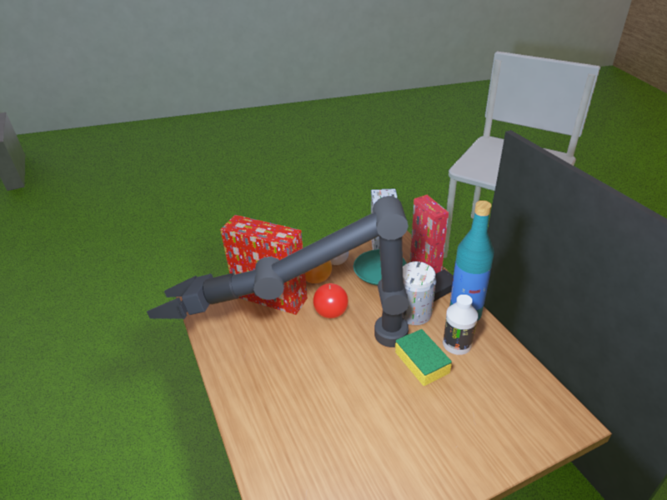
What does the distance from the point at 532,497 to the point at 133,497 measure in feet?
4.016

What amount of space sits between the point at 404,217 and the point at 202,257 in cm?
179.4

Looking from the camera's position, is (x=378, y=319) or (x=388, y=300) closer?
(x=388, y=300)

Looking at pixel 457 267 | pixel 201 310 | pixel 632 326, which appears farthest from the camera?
pixel 632 326

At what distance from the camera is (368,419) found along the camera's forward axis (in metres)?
1.003

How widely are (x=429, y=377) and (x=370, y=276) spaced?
353 mm

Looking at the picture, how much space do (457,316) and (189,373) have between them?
4.159 feet

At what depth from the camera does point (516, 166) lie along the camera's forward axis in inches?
58.49

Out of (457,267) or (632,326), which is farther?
(632,326)

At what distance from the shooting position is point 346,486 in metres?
0.901

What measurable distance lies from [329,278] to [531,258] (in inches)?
25.09

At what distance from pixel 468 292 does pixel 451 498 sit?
428mm

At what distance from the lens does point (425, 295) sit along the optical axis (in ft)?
3.714

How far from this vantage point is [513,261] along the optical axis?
162.6cm

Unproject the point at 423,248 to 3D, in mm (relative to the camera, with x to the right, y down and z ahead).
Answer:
(224, -3, 1296)

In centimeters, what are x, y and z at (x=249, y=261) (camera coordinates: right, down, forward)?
(-19.2, 2.6, 118.6)

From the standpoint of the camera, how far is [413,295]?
1.130 m

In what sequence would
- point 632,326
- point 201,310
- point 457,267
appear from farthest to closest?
point 632,326 > point 457,267 > point 201,310

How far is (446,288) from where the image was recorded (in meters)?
1.253

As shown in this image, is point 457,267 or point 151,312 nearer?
point 151,312

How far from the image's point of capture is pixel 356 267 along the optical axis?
1.326 meters

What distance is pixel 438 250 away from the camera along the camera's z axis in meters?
1.269

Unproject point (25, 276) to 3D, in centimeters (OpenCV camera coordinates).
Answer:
(-147.9, 12.6, 248.4)
